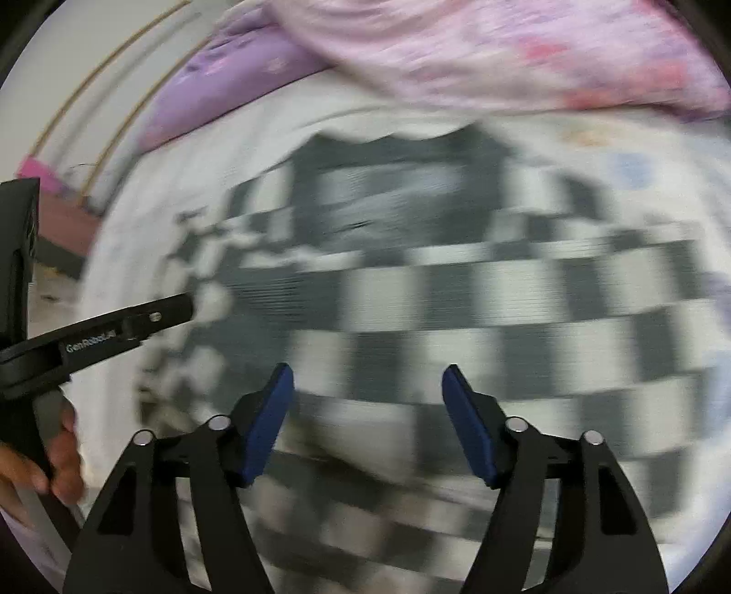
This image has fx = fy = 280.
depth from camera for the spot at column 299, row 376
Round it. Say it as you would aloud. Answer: Twenty-one centimetres
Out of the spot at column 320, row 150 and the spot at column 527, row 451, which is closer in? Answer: The spot at column 527, row 451
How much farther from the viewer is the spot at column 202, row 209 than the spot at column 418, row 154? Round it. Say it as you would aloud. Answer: Ten centimetres
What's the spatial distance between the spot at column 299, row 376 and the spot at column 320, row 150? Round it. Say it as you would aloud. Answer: Twenty-four centimetres
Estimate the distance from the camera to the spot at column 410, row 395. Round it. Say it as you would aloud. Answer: Eighteen centimetres
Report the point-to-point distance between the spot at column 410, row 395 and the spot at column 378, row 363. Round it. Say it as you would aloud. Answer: Three centimetres
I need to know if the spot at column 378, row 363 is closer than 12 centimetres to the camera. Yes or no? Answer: No
